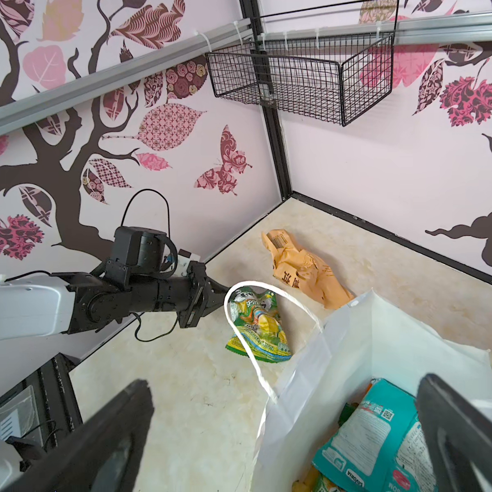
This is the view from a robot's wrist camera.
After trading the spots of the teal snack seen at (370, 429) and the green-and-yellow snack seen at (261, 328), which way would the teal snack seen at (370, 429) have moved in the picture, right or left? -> left
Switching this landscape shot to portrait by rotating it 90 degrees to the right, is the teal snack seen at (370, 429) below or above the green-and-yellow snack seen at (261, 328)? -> below
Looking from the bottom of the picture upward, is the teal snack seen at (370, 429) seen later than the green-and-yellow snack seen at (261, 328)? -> no
